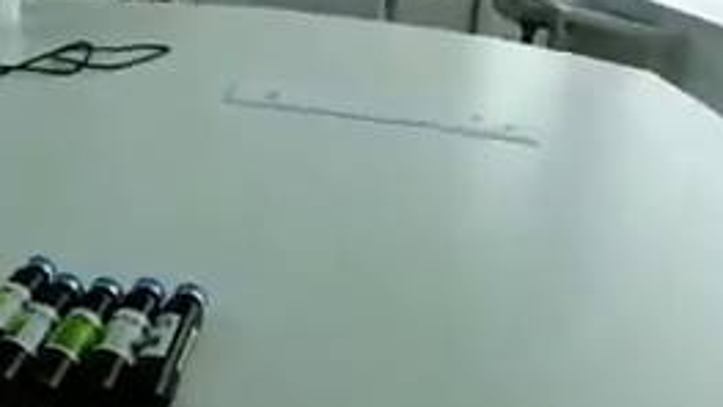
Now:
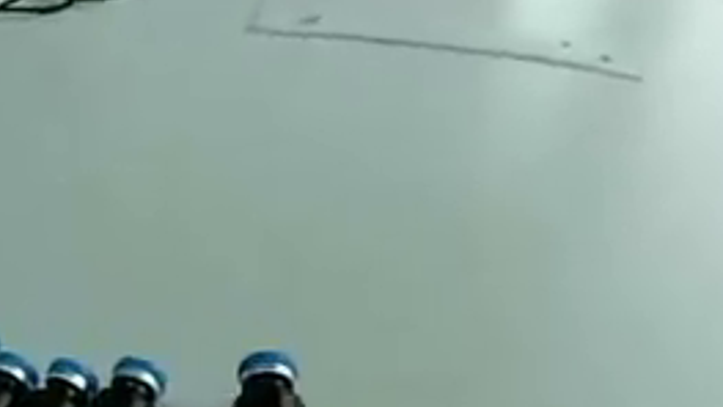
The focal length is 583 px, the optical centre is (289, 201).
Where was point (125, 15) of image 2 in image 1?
[123, 83]
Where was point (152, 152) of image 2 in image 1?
[156, 181]
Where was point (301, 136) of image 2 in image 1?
[263, 176]
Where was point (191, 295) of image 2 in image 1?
[186, 263]
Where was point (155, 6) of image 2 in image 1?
[149, 77]
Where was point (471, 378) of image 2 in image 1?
[365, 313]
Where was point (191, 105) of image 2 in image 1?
[183, 152]
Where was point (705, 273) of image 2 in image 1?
[553, 270]
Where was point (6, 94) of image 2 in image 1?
[39, 135]
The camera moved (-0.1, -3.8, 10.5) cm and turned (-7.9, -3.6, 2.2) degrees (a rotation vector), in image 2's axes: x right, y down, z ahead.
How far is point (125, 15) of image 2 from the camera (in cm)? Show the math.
Match in image 1: (123, 83)
Lens distortion: too large to triangulate
Estimated depth ~ 44.6 cm
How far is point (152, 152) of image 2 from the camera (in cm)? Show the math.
Match in image 1: (156, 181)
Lens distortion: small
With the camera's turn undone = (156, 181) rotated by (7.9, 3.6, -2.2) degrees = (190, 105)
Disparity in y = 105 - 152 = -47 px
Pixels from centre = 105 - 201 = -96 px
Depth = (focal length * move down - pixels from centre * move ahead) / disparity = (583 * (-3.8) - (-96) * 10.5) / (-47) = (-2215.4 - (-1008)) / (-47) = -1207.4 / (-47) = 25.7 cm
